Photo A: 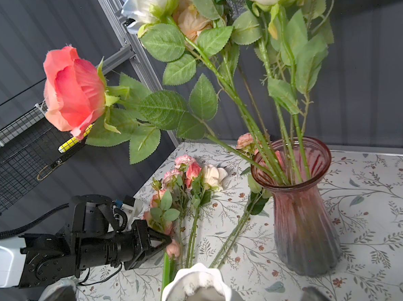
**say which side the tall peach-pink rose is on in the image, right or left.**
left

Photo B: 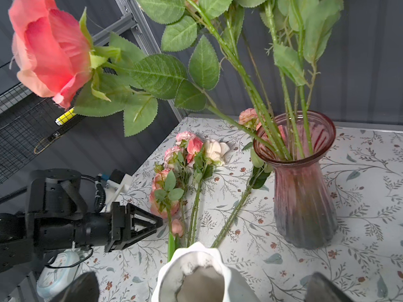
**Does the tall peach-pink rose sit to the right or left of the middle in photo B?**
left

